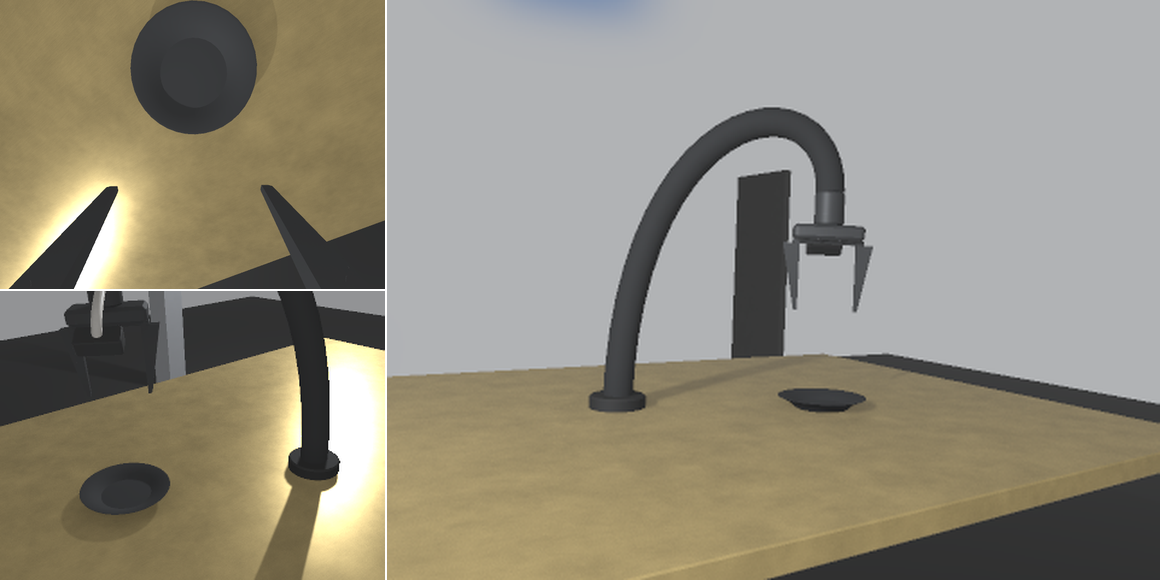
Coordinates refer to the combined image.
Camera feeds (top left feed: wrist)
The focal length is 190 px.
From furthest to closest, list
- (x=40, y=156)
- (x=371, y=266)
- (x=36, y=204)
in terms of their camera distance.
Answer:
(x=371, y=266)
(x=36, y=204)
(x=40, y=156)

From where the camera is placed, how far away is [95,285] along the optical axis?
19.12 inches

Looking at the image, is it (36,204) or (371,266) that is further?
(371,266)

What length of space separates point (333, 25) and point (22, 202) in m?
0.546

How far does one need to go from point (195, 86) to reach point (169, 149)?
4.13 inches

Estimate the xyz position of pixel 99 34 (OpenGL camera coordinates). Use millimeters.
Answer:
(-109, 129, -228)

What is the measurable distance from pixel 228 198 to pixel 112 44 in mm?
295

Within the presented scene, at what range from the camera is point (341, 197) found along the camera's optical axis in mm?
352

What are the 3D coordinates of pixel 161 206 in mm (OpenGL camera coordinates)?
(-58, -114, -359)

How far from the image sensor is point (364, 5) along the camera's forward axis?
0.712 feet

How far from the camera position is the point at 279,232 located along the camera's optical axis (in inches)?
15.63

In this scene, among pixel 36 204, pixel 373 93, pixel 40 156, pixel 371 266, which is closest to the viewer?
pixel 373 93

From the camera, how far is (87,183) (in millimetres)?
333

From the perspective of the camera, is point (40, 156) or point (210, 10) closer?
point (210, 10)

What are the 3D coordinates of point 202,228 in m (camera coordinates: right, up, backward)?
(0.020, -0.169, -0.389)

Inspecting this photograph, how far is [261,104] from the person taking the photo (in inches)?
10.61

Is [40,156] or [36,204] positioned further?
[36,204]

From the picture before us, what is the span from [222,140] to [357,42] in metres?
0.201

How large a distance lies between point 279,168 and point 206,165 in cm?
11.9

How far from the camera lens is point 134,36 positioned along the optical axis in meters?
0.229

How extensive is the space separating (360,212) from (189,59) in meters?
0.423

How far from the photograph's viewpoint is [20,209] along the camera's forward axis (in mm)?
360

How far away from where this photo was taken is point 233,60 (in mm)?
234
